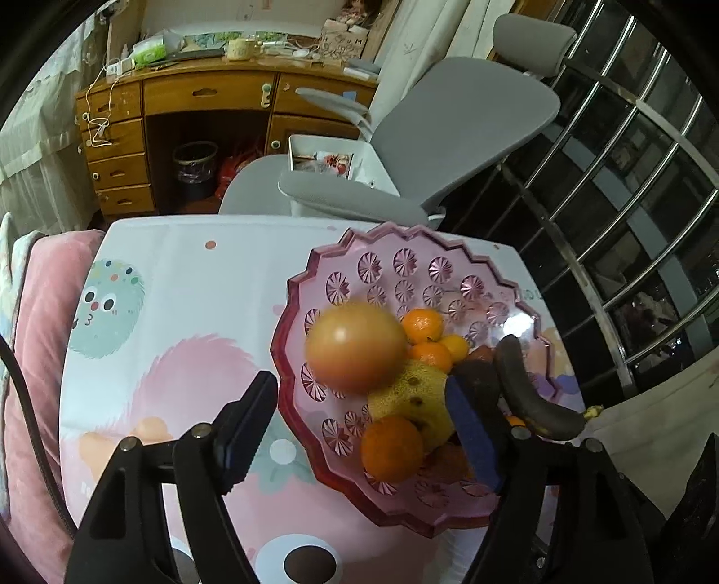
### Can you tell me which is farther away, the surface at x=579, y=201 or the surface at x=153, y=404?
surface at x=579, y=201

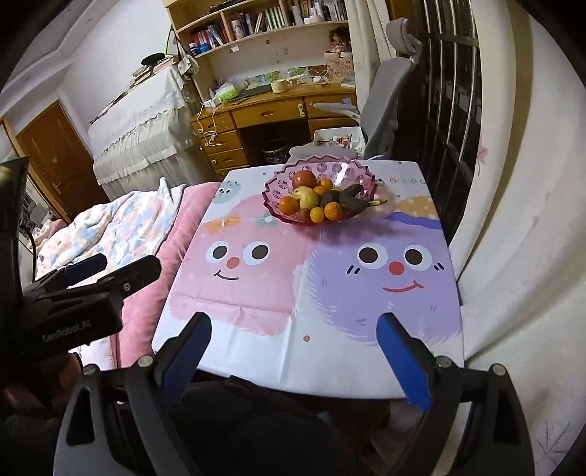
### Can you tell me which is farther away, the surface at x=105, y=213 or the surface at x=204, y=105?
surface at x=204, y=105

